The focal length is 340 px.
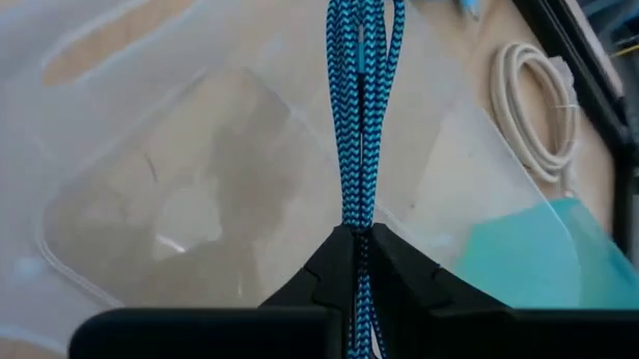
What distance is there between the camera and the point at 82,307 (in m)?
0.118

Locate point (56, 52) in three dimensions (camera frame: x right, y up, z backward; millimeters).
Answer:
(-100, 48, -128)

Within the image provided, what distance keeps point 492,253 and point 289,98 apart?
163 mm

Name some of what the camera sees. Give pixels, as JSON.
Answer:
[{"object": "braided blue-and-black USB cable", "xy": [354, 106]}]

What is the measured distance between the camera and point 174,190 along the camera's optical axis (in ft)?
0.465

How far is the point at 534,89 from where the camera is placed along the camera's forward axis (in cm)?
35.9

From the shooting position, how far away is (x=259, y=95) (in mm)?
173

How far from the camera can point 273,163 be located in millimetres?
169

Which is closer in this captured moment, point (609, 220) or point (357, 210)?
point (357, 210)

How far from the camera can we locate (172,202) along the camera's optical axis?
0.140 m

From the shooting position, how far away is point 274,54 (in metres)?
0.182

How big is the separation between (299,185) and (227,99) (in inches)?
2.18

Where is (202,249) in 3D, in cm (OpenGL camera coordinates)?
(-5.0, -3.0, -14.3)

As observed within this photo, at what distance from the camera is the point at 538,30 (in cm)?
38.2

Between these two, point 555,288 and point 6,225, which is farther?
point 555,288

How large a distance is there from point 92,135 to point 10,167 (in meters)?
0.026

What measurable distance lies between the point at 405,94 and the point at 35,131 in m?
0.204

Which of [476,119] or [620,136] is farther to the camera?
[620,136]
